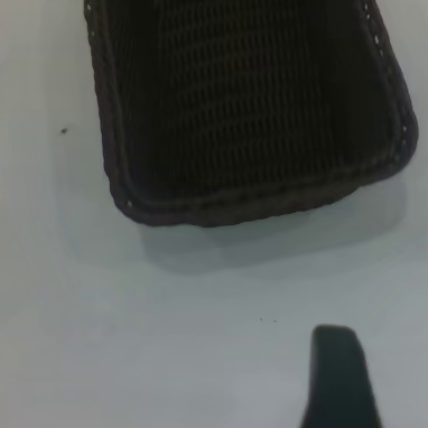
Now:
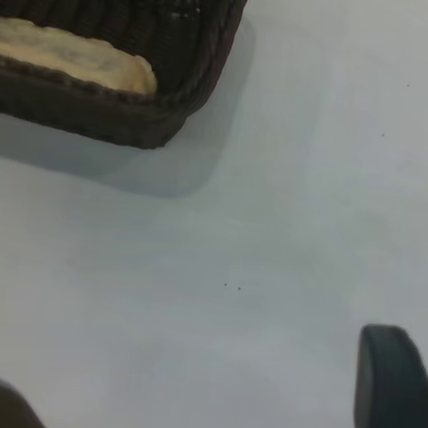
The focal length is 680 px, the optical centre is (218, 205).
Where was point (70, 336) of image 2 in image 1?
[126, 399]
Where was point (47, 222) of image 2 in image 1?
[82, 290]
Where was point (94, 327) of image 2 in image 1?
[147, 386]
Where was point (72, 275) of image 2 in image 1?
[115, 338]
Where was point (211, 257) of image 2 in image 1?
[241, 293]
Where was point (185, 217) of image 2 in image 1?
[209, 258]
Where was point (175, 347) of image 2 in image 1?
[225, 391]
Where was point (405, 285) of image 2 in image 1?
out of view
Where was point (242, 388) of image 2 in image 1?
[295, 418]
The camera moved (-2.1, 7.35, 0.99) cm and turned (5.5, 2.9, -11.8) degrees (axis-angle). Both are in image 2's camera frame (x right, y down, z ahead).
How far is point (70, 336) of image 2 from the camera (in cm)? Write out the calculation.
In image 1: (126, 399)
Lens distortion: small
Corrected for the turn = (126, 399) rotated by (-5.5, -2.9, 11.8) degrees = (41, 446)
Disparity in y = 446 - 336 = 110 px
Pixels from centre = 446 - 205 = 241 px
Depth = (focal length * move down - pixels from centre * move ahead) / disparity = (680 * 7.35 - 241 * 0.99) / 110 = (4998 - 238.59) / 110 = 4759.41 / 110 = 43.3 cm
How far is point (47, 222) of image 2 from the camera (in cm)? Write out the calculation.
In image 1: (82, 290)
Lens distortion: small
Corrected for the turn = (82, 290) rotated by (-5.5, -2.9, 11.8) degrees = (22, 324)
Disparity in y = 324 - 222 = 102 px
Pixels from centre = 324 - 205 = 119 px
Depth = (focal length * move down - pixels from centre * move ahead) / disparity = (680 * 7.35 - 119 * 0.99) / 102 = (4998 - 117.81) / 102 = 4880.19 / 102 = 47.8 cm
